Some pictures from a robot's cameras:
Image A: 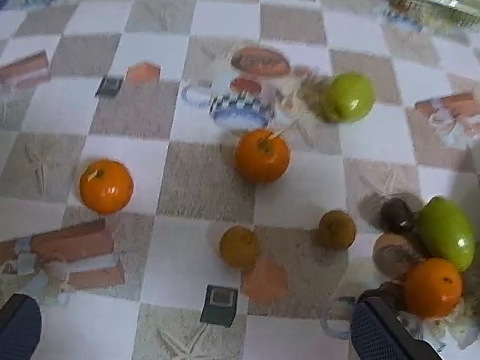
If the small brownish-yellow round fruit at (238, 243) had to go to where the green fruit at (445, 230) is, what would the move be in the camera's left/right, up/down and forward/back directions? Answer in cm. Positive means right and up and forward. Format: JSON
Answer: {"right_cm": 14.1, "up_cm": 0.5, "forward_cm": -1.2}
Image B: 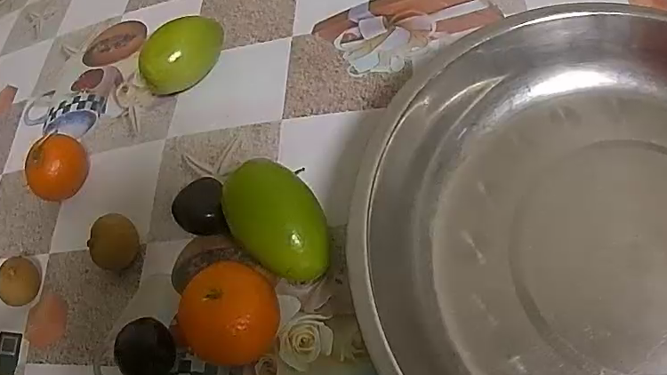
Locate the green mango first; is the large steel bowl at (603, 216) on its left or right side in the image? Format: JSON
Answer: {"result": "right"}
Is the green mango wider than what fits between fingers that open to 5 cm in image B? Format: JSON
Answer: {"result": false}
